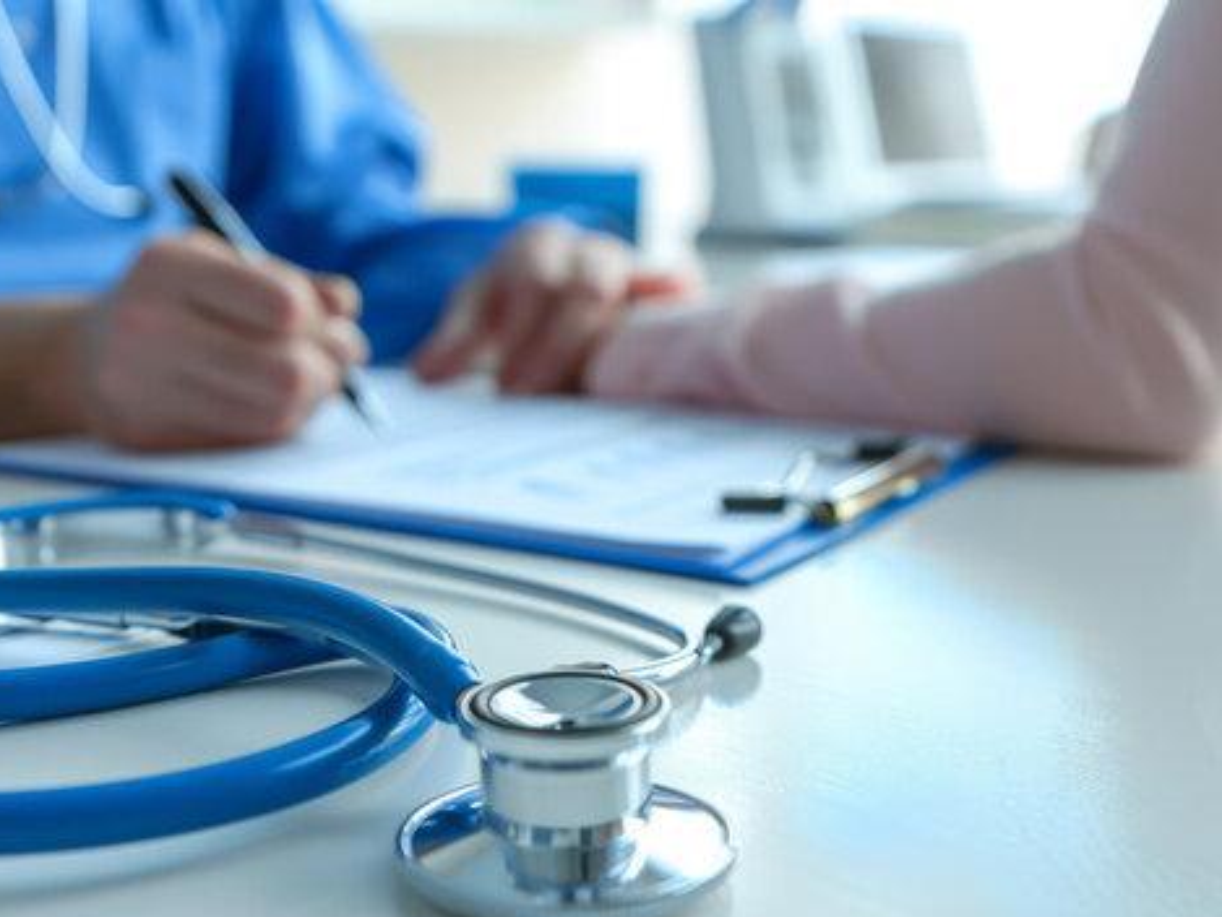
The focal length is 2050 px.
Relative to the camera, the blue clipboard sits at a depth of 0.539 meters.
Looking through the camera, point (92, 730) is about 0.444 meters away.
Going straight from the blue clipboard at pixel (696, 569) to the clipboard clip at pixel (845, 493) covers 0.069 meters.
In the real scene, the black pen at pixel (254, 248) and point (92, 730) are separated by 0.346 meters, point to point.
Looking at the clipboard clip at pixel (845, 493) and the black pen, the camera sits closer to the clipboard clip.
